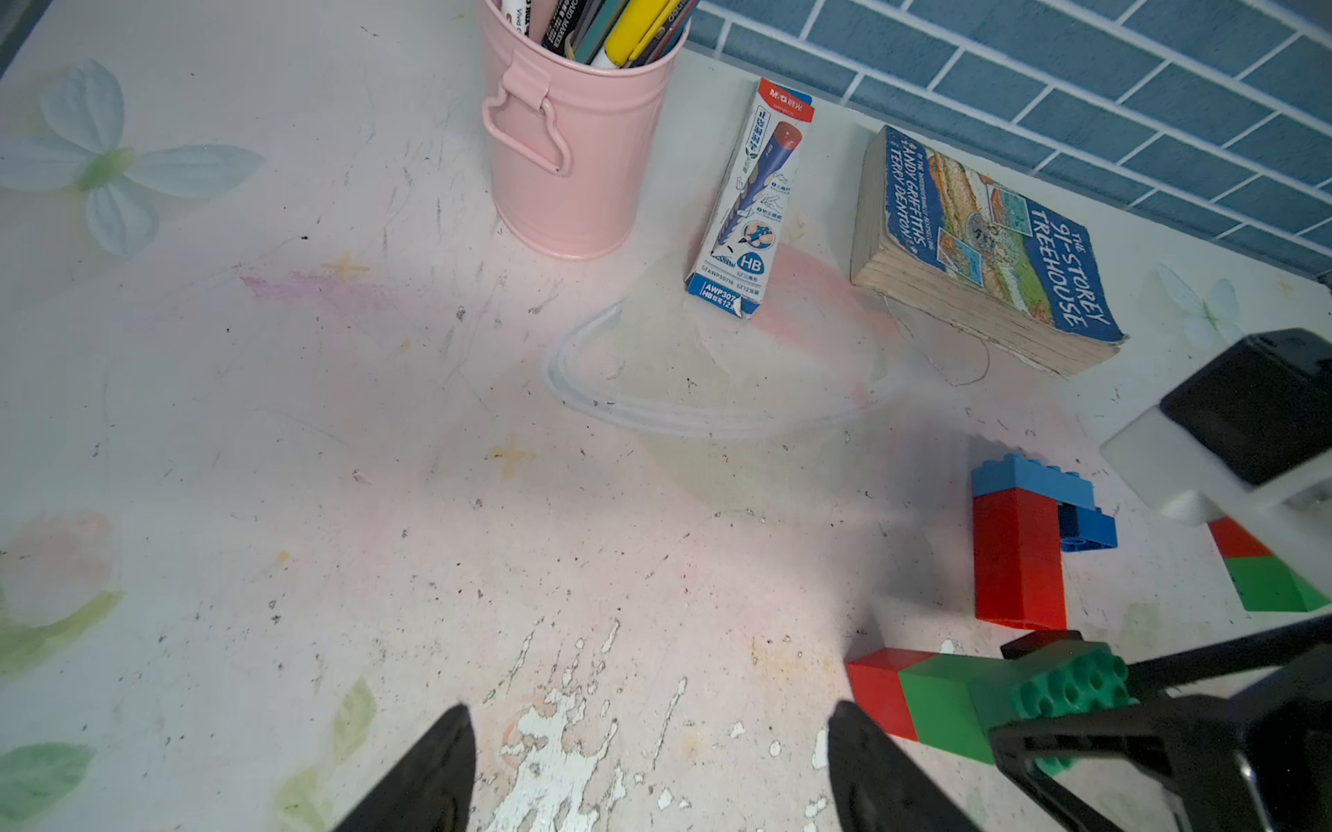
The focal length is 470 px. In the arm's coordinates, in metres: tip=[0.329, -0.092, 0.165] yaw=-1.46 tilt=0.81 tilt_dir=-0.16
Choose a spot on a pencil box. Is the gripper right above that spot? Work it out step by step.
Pencil box: at (750, 209)
Where the gripper would land: (570, 643)
Error right in the image ≈ 0.112 m
Error up in the image ≈ 0.266 m
Image right, in the arm's axes = (cos(yaw), sin(yaw)) = (cos(-1.46), sin(-1.46)) = (0.111, -0.994)
Image up, in the arm's axes = (-sin(yaw), cos(yaw)) = (0.994, 0.111)
Move = error right * image right + error up * image up = 0.112 * (0.111, -0.994) + 0.266 * (0.994, 0.111) = (0.277, -0.082) m
New position = tip + move = (0.329, -0.092) + (0.277, -0.082) = (0.606, -0.174) m
Distance to move = sqrt(0.277^2 + (-0.082)^2) = 0.289 m
Lined up (within 0.02 m)? 0.289 >= 0.02, so no
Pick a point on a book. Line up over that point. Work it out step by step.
Book: at (987, 245)
Where the gripper would land: (570, 643)
Error right in the image ≈ 0.299 m
Error up in the image ≈ 0.260 m
Image right, in the arm's axes = (cos(yaw), sin(yaw)) = (cos(-1.46), sin(-1.46)) = (0.111, -0.994)
Image up, in the arm's axes = (-sin(yaw), cos(yaw)) = (0.994, 0.111)
Move = error right * image right + error up * image up = 0.299 * (0.111, -0.994) + 0.260 * (0.994, 0.111) = (0.292, -0.268) m
New position = tip + move = (0.329, -0.092) + (0.292, -0.268) = (0.621, -0.360) m
Distance to move = sqrt(0.292^2 + (-0.268)^2) = 0.396 m
Lined up before the move (within 0.02 m)? 0.396 >= 0.02, so no
